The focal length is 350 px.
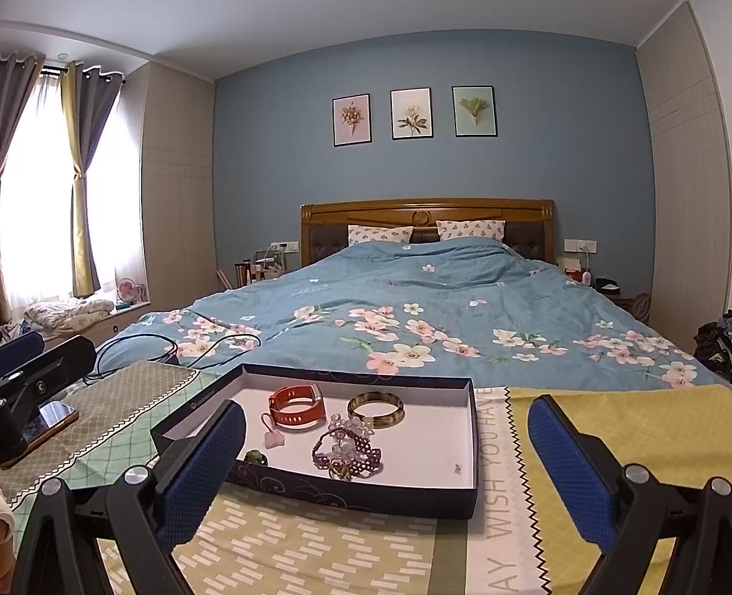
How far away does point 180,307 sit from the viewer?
257.9 centimetres

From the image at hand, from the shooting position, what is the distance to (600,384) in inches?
20.65

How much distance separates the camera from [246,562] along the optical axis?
0.577 feet

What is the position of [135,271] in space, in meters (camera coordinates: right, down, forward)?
(-1.752, -0.209, 2.234)

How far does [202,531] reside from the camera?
0.200 m

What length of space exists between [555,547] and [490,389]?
0.768 ft

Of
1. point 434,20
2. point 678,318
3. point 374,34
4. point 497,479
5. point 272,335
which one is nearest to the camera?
point 497,479

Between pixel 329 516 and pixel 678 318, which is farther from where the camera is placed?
pixel 678 318

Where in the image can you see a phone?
[50, 418]

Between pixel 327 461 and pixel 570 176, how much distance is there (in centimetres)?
247.2

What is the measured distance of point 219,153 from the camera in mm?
2789

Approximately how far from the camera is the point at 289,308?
3.832 ft

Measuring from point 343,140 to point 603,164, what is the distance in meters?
1.925

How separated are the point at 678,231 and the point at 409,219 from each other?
1893 millimetres

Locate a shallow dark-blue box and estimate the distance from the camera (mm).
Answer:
(360, 495), 225 mm

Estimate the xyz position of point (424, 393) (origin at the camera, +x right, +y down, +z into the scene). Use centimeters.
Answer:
(6.7, 11.2, 39.1)

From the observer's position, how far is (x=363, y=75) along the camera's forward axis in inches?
90.44

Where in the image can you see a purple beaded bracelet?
[349,455]

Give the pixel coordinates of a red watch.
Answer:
[296,405]

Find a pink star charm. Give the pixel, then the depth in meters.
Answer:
(273, 438), 0.321 meters

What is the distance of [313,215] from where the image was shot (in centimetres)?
257.2

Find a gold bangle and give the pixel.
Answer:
(376, 408)

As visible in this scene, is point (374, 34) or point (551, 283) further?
point (374, 34)
